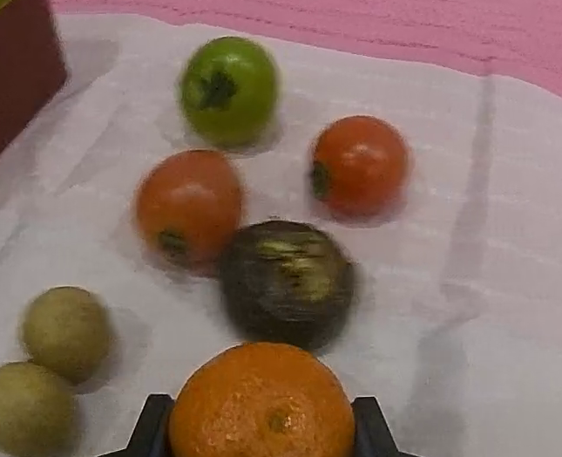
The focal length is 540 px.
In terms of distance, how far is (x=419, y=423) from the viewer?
4.94 inches

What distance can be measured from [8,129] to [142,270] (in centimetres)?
9.4

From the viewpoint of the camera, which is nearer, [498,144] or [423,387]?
[423,387]

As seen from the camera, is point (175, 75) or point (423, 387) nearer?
point (423, 387)

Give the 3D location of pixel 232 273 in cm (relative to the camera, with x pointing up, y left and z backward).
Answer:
(-1.2, 1.3, -13.8)

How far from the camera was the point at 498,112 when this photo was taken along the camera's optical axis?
8.17 inches

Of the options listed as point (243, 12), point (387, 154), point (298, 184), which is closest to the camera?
point (387, 154)

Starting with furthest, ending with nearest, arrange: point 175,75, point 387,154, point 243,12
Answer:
point 243,12 → point 175,75 → point 387,154

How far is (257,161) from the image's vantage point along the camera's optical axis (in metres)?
0.188

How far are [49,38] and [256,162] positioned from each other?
107 millimetres

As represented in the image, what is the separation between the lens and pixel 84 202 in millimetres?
175

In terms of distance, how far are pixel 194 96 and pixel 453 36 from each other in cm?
14.7

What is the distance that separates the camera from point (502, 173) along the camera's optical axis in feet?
0.605

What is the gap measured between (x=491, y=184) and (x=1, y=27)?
0.622ft

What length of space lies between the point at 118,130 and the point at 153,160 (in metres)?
0.024

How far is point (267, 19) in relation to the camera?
0.843ft

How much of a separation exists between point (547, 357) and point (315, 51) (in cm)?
16.6

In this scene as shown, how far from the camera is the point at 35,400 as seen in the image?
109mm

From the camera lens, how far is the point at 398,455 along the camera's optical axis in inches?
3.71

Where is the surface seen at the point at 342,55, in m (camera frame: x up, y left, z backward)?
(0.079, -0.028, -0.236)

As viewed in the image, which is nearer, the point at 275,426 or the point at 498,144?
the point at 275,426

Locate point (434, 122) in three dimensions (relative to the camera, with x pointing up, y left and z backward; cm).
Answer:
(4.2, -6.0, -20.3)

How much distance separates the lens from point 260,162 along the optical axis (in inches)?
7.41
